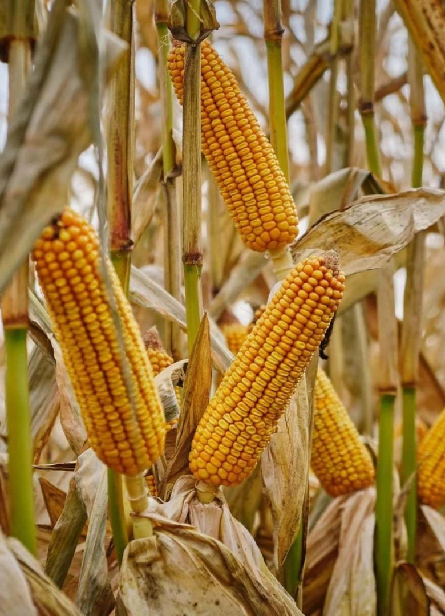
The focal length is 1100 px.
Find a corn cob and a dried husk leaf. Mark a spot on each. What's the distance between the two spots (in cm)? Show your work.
Corn cob: at (99, 347), depth ≈ 70.4 cm
Dried husk leaf: at (287, 471), depth ≈ 92.1 cm
Offset across the image ≈ 17.5 cm
Depth offset = 92.1 − 70.4 = 21.7 cm
Straight-line distance = √(offset across the image² + depth offset²) = √(17.5² + 21.7²) = 27.9 cm
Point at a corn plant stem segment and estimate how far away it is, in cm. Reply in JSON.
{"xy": [192, 190], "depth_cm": 86.8}
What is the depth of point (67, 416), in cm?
91.4
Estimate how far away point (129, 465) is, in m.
0.75
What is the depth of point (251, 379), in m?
0.80
